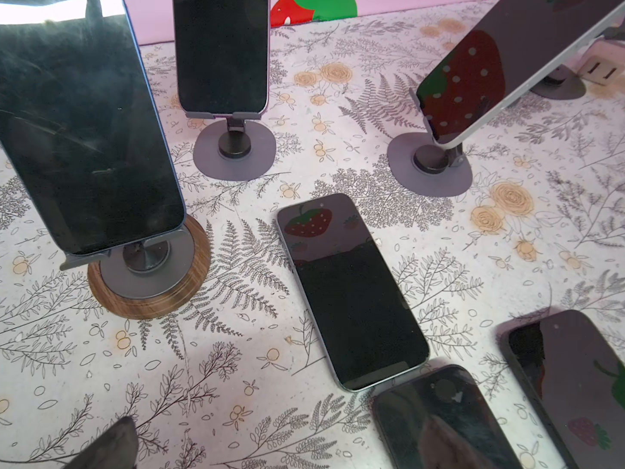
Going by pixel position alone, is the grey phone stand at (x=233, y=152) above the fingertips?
yes
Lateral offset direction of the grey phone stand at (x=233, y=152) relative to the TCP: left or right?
left
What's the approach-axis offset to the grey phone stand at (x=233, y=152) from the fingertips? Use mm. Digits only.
240
